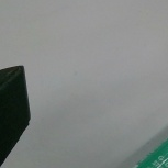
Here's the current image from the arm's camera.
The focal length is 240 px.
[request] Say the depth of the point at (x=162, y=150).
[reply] Maybe 5.7 in.
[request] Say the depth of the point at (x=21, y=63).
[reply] Maybe 8.0 in.
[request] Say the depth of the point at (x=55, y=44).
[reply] Maybe 8.5 in.
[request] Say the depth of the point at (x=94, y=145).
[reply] Maybe 6.6 in.
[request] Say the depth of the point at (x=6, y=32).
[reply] Maybe 8.7 in.
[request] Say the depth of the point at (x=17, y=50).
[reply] Maybe 8.3 in.
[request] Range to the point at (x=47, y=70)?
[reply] It's roughly 7.9 in from the lens.
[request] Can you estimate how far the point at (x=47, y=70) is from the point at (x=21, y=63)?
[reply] Straight line: 0.9 in.
